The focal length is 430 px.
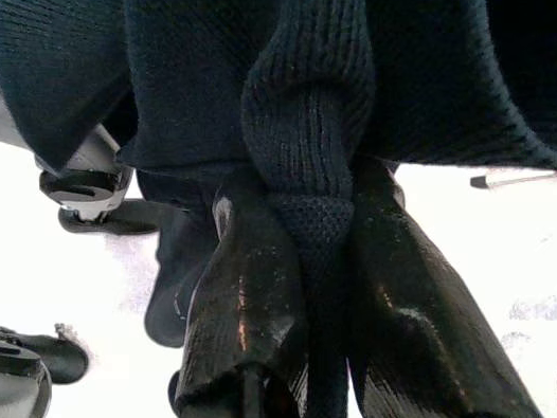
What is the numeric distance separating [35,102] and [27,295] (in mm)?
687

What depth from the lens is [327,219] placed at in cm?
6.9

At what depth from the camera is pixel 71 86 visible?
4.36 inches

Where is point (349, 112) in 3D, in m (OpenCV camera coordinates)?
(0.011, -0.016, 0.070)

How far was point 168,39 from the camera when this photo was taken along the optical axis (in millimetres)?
84

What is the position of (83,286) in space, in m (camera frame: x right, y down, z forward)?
(-0.323, 0.128, 0.698)

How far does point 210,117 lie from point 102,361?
2.237 ft

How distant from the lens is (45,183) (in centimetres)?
41.9

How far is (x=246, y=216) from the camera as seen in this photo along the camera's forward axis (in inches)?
2.75

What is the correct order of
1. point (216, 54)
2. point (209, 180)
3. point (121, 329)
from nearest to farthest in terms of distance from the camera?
1. point (216, 54)
2. point (209, 180)
3. point (121, 329)

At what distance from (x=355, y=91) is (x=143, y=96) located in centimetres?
5.5

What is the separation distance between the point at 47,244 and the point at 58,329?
14.3cm

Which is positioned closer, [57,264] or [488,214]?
[57,264]

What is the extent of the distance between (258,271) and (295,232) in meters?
0.01

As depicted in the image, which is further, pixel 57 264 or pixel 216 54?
pixel 57 264

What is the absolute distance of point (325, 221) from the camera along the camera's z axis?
0.07 m

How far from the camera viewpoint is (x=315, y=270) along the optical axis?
68mm

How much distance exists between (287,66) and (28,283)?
2.491 ft

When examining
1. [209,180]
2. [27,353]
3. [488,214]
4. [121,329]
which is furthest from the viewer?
[488,214]

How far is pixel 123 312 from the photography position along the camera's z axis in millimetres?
696

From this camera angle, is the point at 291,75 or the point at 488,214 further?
the point at 488,214

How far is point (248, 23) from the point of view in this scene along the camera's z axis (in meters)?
0.07

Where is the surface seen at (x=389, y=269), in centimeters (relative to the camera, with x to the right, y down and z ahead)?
(1.6, 0.9, 6.1)
